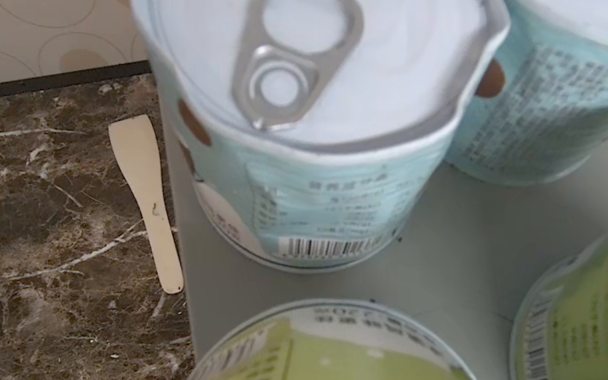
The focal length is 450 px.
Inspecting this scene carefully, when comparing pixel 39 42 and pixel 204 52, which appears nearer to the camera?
pixel 204 52

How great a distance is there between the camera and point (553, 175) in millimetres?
144

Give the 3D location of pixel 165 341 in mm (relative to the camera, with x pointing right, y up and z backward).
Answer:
(-142, -148, -457)

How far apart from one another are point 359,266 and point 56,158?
509mm

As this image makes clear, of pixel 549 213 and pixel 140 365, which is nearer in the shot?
pixel 549 213

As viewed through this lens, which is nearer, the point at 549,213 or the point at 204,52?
the point at 204,52

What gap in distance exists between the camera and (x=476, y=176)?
14.7 centimetres

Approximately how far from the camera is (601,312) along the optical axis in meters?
0.088

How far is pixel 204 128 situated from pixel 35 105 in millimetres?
577

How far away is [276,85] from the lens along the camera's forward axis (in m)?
0.085

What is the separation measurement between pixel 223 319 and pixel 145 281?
390 mm

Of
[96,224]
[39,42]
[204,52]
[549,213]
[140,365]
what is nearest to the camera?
[204,52]

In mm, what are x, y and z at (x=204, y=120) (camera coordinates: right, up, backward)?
(-17, 11, -82)

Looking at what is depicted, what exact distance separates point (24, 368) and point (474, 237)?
1.555ft

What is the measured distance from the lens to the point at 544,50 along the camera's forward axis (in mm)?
101

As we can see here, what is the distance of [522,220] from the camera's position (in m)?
0.142

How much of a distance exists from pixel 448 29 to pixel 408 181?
3.0 cm

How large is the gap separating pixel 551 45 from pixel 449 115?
1.43 inches

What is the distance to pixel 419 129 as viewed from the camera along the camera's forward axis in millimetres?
83

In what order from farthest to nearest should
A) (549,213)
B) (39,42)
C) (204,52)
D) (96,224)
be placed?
(39,42), (96,224), (549,213), (204,52)

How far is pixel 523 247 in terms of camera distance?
13.8cm

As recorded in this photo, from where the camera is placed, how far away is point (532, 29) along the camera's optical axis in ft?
0.329

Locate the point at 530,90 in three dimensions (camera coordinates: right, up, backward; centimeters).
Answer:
(5.7, 2.3, -11.1)
